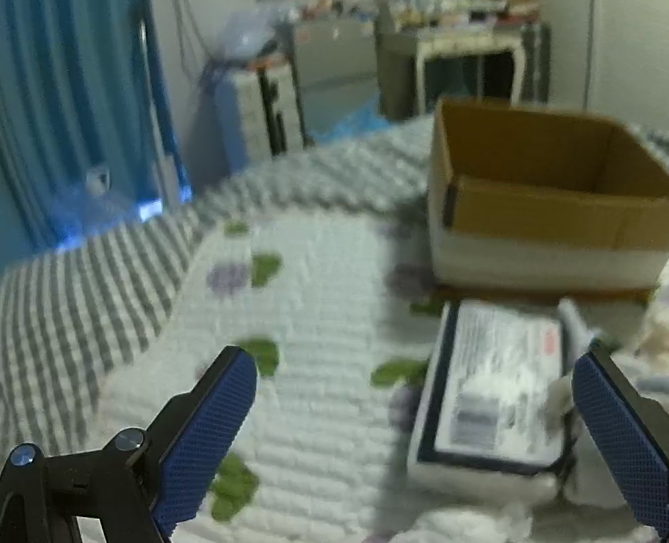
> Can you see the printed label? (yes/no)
yes
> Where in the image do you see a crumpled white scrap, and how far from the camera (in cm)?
(448, 536), 17.3 centimetres
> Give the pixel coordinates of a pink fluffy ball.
I'd need a view that shows the pink fluffy ball, and this one doesn't.
